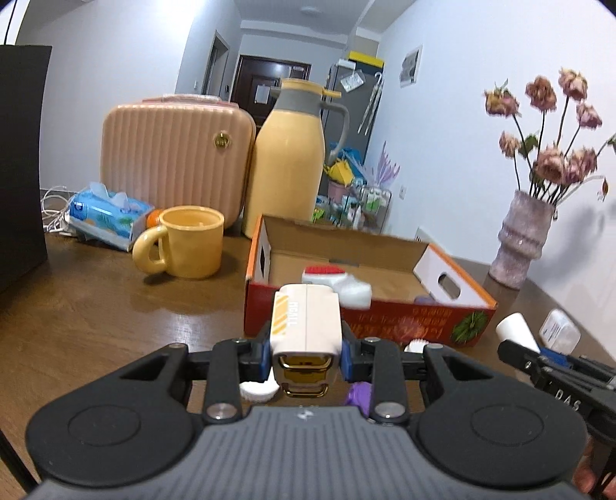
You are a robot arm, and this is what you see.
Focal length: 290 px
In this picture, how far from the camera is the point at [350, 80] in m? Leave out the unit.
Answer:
2.619
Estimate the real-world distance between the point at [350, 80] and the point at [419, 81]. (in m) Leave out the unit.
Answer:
1.098
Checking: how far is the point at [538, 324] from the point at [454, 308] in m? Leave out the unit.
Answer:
0.350
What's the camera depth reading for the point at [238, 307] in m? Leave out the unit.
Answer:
0.350
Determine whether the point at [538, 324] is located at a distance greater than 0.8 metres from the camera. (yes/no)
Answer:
No
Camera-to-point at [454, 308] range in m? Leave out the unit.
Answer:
0.311
